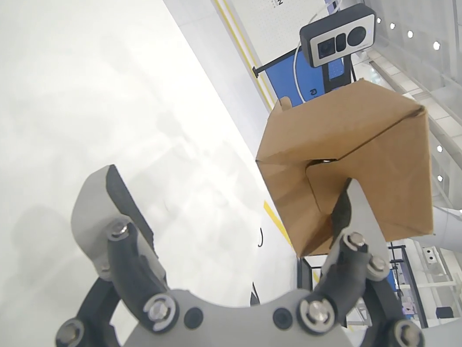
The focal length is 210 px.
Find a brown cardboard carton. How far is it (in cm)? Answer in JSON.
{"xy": [373, 132], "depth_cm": 10.0}
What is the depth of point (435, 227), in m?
0.43
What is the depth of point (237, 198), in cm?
51.4
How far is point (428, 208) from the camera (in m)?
0.11
